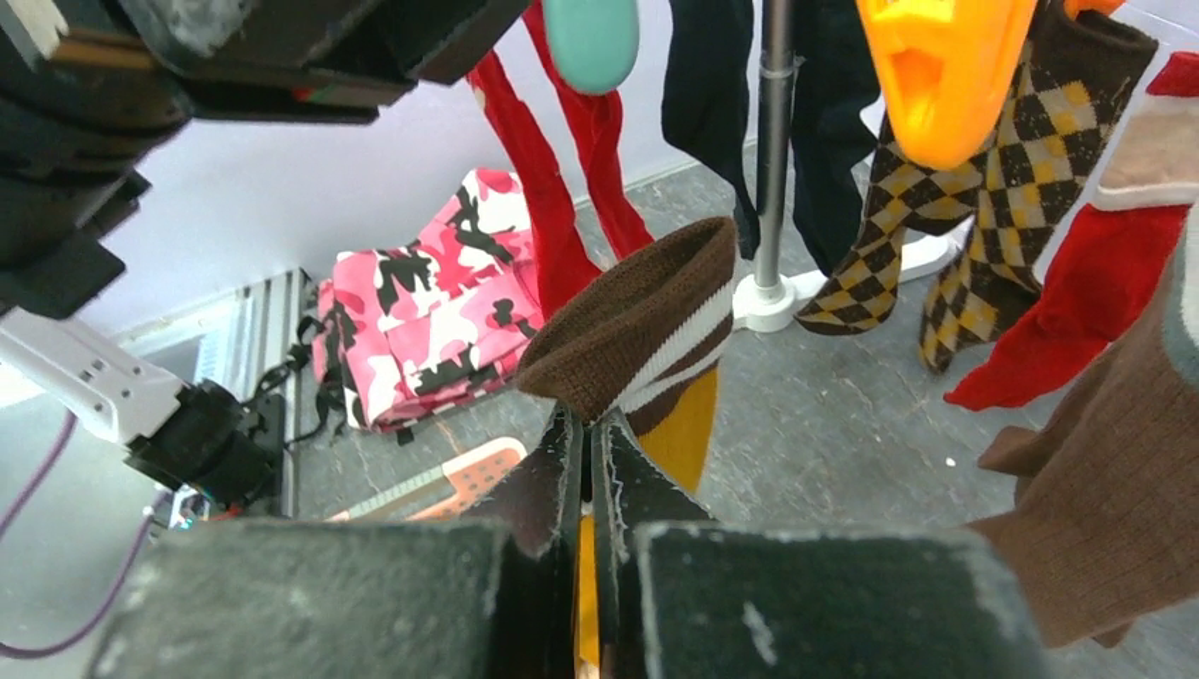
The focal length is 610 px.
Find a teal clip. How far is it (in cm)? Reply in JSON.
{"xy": [593, 31], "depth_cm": 9.3}
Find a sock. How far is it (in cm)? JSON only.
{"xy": [622, 354], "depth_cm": 12.3}
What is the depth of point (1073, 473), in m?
0.17
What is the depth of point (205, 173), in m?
0.69
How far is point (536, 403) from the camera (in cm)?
60.3
